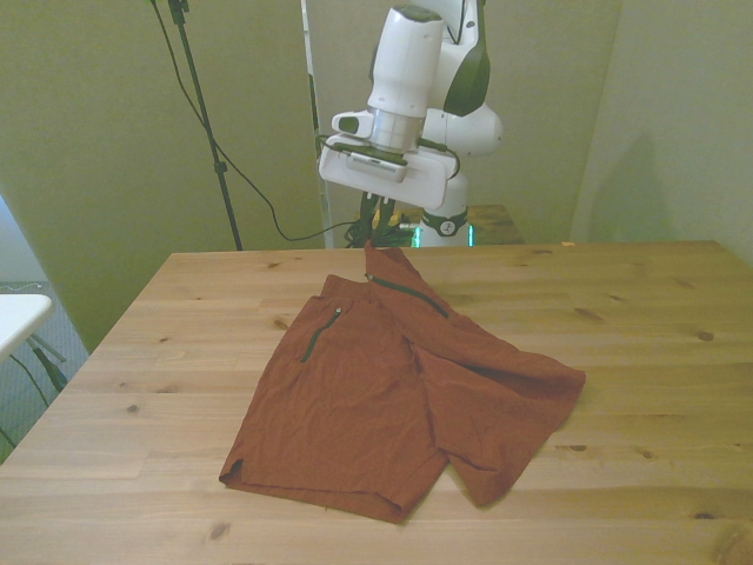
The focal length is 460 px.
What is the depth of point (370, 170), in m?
0.698
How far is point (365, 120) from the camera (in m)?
0.650
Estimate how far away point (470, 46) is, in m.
0.709
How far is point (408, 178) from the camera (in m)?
0.687
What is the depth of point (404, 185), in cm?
69.3
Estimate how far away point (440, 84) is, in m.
0.682
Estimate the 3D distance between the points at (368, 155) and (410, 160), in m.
0.064
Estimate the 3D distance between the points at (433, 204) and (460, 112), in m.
0.151
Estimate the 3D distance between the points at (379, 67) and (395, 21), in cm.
5.8
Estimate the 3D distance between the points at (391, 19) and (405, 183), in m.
0.216
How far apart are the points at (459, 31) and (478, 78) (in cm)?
13.7
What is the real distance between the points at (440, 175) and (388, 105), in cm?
12.4
